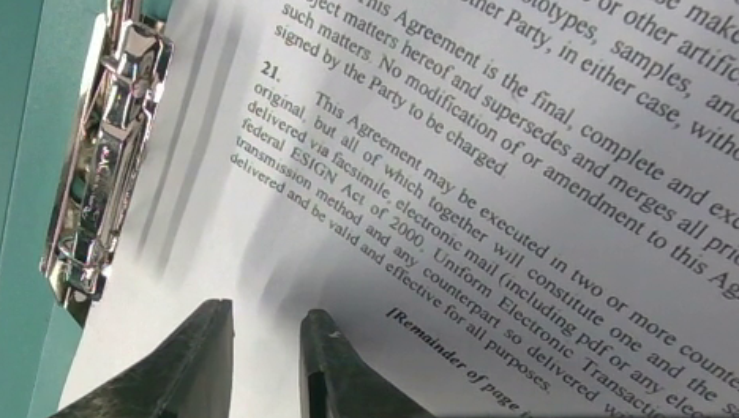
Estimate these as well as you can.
**Question:** From this vantage point, how far off is the metal fastener at (111, 145)? Round it.
**Answer:** 6in

**Question:** Give me the depth of the printed page at (578, 98). Round it.
**Answer:** 4in

**Question:** The point at (709, 130) — depth? Round it.
**Answer:** 4in

